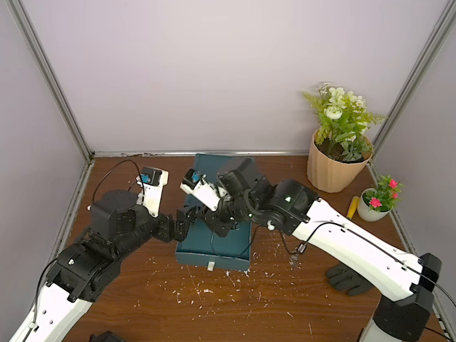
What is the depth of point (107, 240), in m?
0.469
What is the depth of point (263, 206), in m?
0.489
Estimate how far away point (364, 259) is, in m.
0.443
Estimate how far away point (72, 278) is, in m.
0.444
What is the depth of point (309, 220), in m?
0.460
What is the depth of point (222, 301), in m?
0.858
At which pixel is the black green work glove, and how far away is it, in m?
(341, 273), 0.894 m
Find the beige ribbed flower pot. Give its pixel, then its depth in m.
(327, 174), 1.016 m
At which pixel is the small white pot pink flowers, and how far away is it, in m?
(373, 206), 0.932 m
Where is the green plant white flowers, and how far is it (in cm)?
(344, 117), 91.4 cm
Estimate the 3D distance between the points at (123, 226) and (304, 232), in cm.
28.9
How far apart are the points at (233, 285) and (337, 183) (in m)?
0.506
